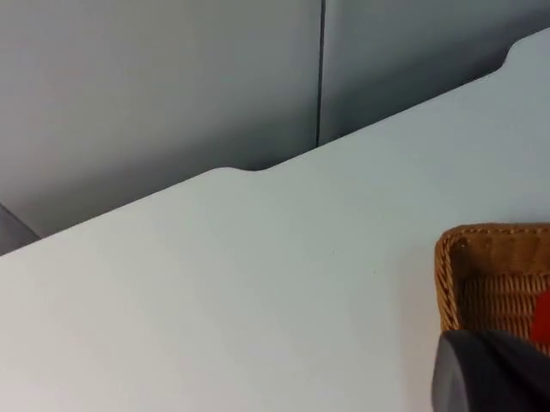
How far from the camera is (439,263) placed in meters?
0.51

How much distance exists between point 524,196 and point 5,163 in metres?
0.56

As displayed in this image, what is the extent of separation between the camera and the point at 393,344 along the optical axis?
0.54 m

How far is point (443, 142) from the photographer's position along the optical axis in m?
0.64

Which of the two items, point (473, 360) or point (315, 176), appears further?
point (315, 176)

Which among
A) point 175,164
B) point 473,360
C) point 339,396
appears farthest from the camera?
point 175,164

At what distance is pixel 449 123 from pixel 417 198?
0.371ft

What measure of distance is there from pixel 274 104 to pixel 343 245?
0.637 ft

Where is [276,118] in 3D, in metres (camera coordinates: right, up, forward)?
(-0.003, 0.124, 0.669)

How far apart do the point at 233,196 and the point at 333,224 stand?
0.12 metres

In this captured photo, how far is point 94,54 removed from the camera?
0.47 metres

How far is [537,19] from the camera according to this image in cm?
72.6

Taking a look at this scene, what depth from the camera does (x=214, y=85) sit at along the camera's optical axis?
57.3 centimetres

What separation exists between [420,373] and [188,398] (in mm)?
231

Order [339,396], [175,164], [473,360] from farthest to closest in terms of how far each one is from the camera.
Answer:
[175,164]
[339,396]
[473,360]

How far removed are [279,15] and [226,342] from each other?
33.5cm

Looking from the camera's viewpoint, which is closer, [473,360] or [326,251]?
[473,360]

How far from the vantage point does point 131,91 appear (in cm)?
53.2

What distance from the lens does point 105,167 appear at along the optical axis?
0.62 m

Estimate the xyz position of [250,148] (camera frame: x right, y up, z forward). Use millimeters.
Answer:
(-37, 90, 703)

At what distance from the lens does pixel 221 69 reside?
0.56m

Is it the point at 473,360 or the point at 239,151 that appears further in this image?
the point at 239,151

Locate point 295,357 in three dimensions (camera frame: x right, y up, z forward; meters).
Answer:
(0.017, -0.145, 0.537)
